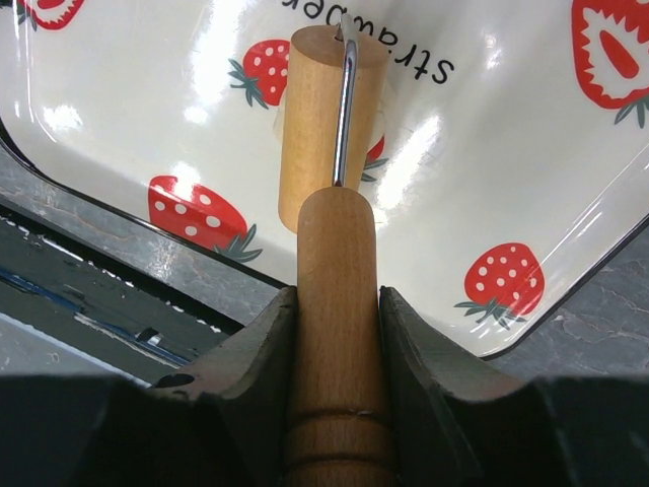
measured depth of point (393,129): 22.7 cm
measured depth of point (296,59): 16.7 cm
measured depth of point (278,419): 10.4 cm
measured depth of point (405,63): 20.8 cm
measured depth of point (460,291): 27.6 cm
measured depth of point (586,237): 23.6 cm
